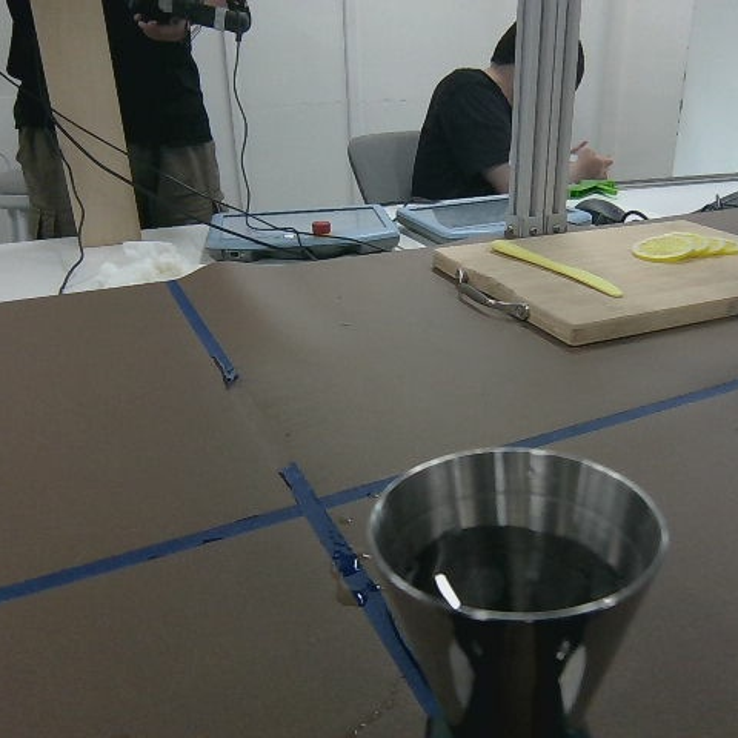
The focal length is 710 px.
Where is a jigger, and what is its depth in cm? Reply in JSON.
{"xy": [518, 557], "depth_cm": 20.8}
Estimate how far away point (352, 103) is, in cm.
258.8
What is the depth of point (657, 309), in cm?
54.6
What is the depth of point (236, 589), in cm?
29.0
